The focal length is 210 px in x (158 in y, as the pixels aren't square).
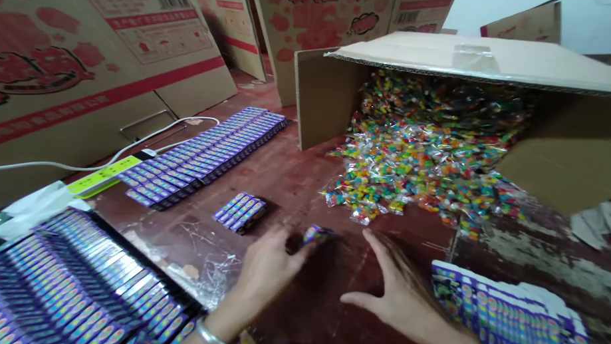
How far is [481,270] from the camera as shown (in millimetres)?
395

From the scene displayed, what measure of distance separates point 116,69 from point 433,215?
0.920m

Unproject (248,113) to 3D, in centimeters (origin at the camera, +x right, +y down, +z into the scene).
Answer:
(-19.3, -27.3, 70.8)

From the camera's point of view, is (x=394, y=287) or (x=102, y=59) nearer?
(x=394, y=287)

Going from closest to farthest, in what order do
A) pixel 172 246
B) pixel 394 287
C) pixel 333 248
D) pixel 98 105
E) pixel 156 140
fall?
pixel 394 287
pixel 333 248
pixel 172 246
pixel 98 105
pixel 156 140

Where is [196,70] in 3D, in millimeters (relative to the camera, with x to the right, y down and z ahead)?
(-377, -470, 697)

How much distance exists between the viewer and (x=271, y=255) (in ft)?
1.043

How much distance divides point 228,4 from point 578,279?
1.427 meters

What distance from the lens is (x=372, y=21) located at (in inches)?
22.71

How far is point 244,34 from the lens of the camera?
0.775 meters

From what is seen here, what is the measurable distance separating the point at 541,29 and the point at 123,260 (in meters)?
2.879

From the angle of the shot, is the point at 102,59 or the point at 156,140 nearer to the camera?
the point at 102,59

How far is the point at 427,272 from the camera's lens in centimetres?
40.0

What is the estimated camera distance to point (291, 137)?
0.669 m

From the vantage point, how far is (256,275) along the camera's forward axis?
307 mm

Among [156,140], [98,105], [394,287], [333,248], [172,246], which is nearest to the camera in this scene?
[394,287]

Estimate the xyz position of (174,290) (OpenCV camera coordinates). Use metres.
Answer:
(-0.245, 0.291, 0.487)

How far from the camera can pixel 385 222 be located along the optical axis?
46.3 cm

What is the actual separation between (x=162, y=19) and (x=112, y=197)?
0.643 metres

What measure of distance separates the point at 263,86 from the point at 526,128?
38.06 inches

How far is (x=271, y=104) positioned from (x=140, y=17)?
0.462 meters

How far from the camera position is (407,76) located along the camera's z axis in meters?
0.473

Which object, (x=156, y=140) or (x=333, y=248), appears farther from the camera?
(x=156, y=140)
